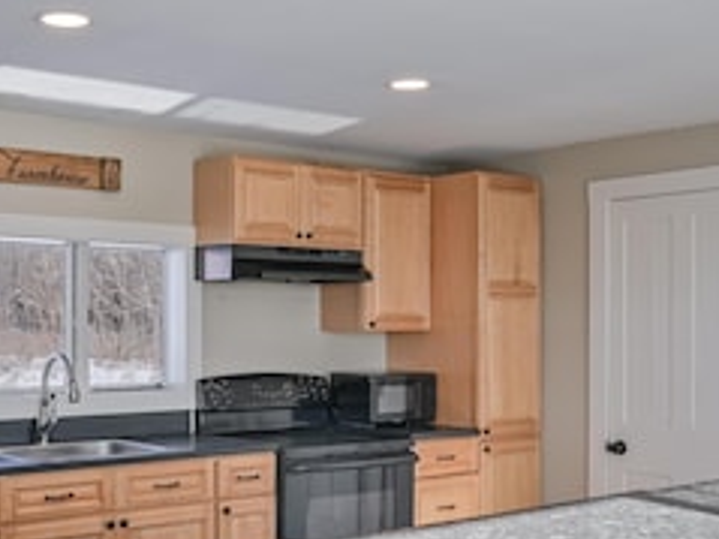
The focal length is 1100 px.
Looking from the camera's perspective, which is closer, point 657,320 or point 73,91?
point 73,91

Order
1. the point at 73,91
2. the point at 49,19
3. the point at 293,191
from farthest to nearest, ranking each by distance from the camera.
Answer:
the point at 293,191
the point at 73,91
the point at 49,19

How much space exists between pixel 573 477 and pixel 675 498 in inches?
136

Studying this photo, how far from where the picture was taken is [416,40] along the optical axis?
139 inches

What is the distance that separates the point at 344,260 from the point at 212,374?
0.82m

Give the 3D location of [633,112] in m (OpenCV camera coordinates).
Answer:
(1.12, -0.64, 4.82)

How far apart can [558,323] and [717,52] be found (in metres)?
2.11

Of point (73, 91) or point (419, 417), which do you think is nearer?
point (73, 91)

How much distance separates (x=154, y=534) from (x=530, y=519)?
253 centimetres

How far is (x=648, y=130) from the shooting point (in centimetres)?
527

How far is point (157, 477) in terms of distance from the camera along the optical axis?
4.14 m

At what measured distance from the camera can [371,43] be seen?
3543 millimetres

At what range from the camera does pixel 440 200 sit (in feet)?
18.5

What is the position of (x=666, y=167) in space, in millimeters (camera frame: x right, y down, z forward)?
(1375, -451, 5256)

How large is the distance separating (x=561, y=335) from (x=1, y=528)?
304 cm

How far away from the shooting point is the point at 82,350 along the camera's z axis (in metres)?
4.62

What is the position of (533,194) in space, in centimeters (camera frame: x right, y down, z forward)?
(86, -36, 570)

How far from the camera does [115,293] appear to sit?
4793 mm

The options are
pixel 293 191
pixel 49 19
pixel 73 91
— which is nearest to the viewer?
pixel 49 19

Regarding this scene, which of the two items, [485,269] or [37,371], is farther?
[485,269]

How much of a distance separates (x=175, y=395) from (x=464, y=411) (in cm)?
146

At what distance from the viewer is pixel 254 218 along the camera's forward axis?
4.90 meters

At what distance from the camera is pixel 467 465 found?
17.4 ft
